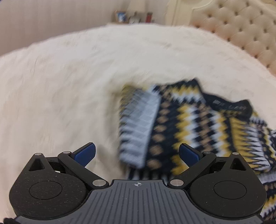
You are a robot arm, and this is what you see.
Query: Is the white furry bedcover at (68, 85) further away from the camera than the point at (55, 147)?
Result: Yes
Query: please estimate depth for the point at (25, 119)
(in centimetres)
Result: About 13.9 cm
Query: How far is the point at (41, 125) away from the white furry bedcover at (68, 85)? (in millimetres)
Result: About 76 mm
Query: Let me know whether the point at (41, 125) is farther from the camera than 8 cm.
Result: Yes
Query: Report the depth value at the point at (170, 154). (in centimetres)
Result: About 13.9 cm
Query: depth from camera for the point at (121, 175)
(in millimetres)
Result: About 122 mm
